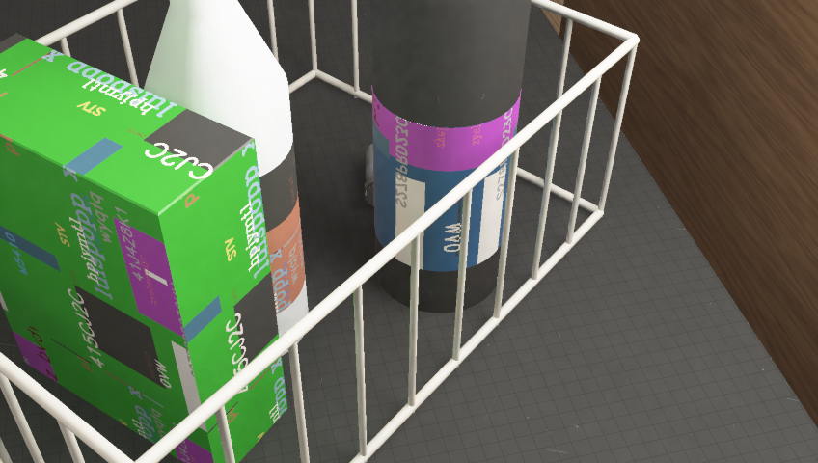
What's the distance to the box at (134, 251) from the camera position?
About 17.3 inches.
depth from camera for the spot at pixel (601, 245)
About 27.4 inches.
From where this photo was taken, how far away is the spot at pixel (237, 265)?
About 18.8 inches.
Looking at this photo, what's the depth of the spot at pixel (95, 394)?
About 22.7 inches.
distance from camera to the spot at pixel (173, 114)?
About 18.0 inches.
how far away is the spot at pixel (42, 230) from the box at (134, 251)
About 2.8 inches.
